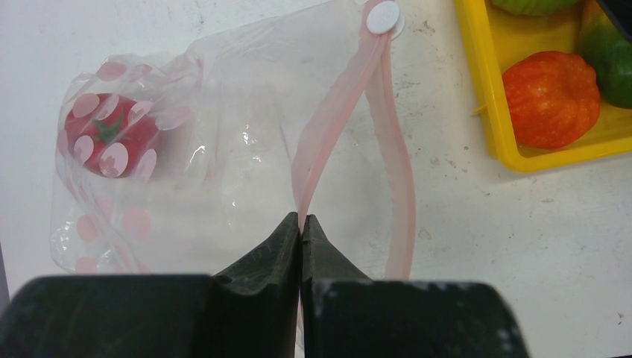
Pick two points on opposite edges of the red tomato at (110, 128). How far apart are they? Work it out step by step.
Physical span ~ 7.2 cm
Opposite edges: (79, 161), (136, 102)
Span in pixels = sqrt((136 - 79)**2 + (161 - 102)**2) = 82 px
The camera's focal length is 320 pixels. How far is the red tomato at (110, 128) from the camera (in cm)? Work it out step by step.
Distance = focal length * physical span / span in pixels = 320 * 7.2 / 82 = 28.1 cm
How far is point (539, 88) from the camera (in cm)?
24.8
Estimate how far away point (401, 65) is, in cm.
32.6
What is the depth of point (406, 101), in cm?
32.5
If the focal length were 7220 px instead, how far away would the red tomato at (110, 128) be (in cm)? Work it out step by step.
Distance = focal length * physical span / span in pixels = 7220 * 7.2 / 82 = 634.0 cm
